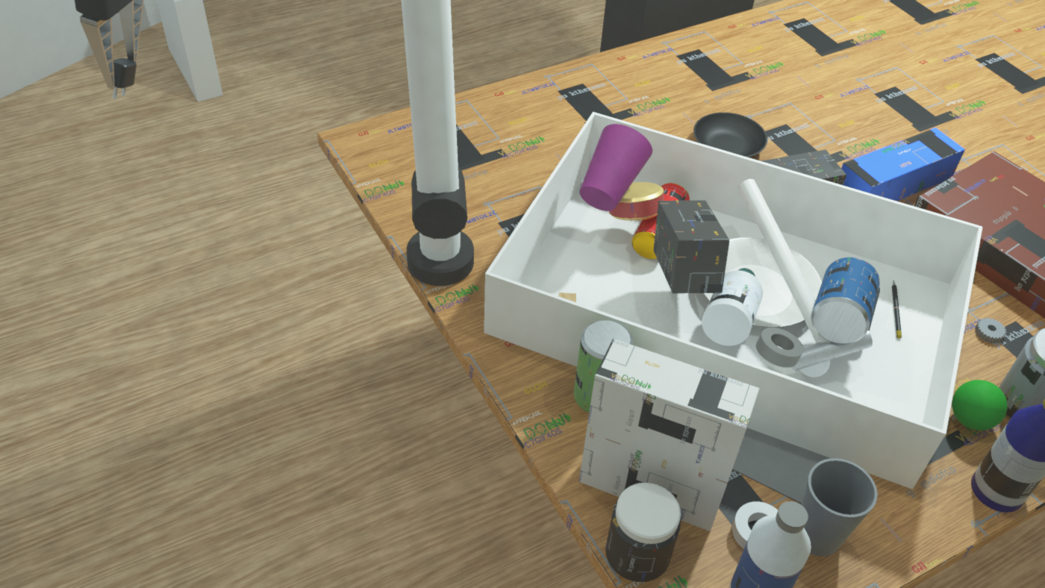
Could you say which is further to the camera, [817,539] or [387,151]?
[387,151]

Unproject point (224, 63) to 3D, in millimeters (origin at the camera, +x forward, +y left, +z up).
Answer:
(3196, 959, 741)

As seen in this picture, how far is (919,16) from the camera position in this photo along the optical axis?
6.729 ft

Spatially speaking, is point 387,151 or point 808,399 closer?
point 808,399

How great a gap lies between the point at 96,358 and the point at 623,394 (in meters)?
1.68

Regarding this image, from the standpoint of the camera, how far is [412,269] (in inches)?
57.66

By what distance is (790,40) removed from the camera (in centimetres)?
196.6

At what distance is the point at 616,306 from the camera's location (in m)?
1.45

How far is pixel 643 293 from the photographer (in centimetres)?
147.0

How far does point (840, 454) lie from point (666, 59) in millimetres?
919

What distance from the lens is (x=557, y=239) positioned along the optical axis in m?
1.54

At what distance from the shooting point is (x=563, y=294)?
1.43 metres

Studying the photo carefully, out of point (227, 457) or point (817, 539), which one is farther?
point (227, 457)

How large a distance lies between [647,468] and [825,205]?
0.57m

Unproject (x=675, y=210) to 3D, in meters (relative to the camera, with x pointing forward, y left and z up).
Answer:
(1.390, -0.214, 0.117)

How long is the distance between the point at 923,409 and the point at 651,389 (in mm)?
484

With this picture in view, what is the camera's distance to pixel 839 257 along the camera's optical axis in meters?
1.54
